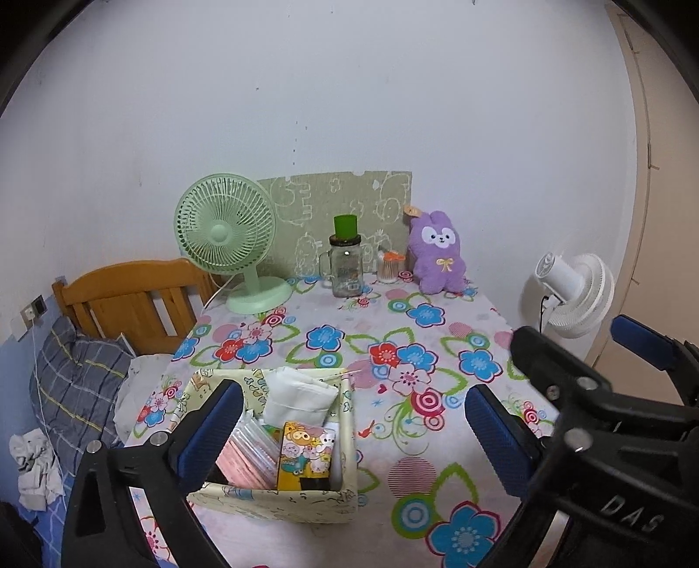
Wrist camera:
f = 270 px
Input: Let me know the depth of the spot at pixel (x=430, y=332). [centimeters] Roughly is fine. Number only.
Output: 51
Input: What is the depth value of the spot at pixel (x=463, y=364)? [centimeters] Roughly is fine. Number only.
Output: 42
Input: how far away is the spot at pixel (x=197, y=133) from the spot at pixel (x=192, y=367)
[centimeters] Roughly is fine. Number only.
Output: 60
Input: Which one is closer up, the spot at pixel (x=488, y=517) or the spot at pixel (x=235, y=353)?
Output: spot at pixel (x=488, y=517)
Input: The spot at pixel (x=192, y=367) is less than 100 cm from camera, true? Write 1 for yes and 0 for no.
Output: 1
Input: What's the camera depth reading for the spot at pixel (x=182, y=267)? [centimeters] Roughly is fine. Number only.
Output: 68
Input: How far from the camera would you say the spot at pixel (x=197, y=133) is? [centimeters] Roughly is fine. Number only.
Output: 52
